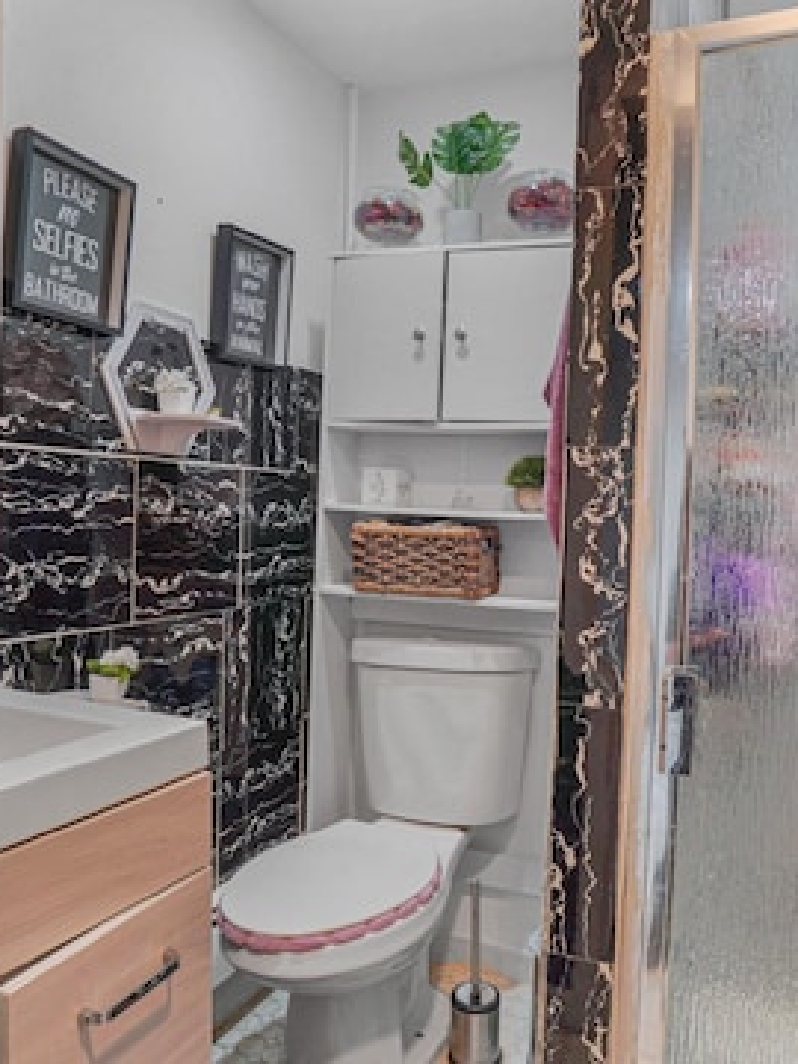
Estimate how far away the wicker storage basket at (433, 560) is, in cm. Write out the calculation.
Opposite edges: (349, 554), (500, 559)
Actual size ≈ 38.5 cm
Size in pixels = sqrt((500 - 349)^2 + (559 - 554)^2) = 151 px
Focal length ≈ 870 px
Depth = focal length * actual size / size in pixels = 870 * 38.5 / 151 = 221.8 cm
